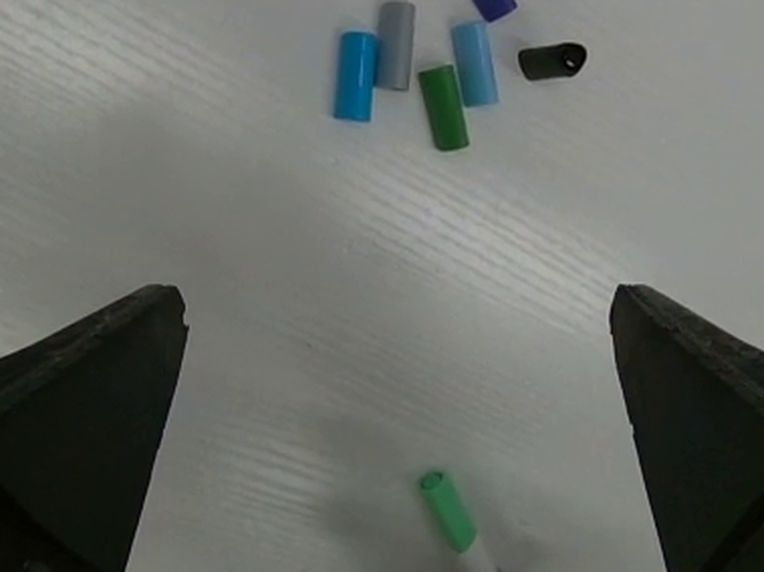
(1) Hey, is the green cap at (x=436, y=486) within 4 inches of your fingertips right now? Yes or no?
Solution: no
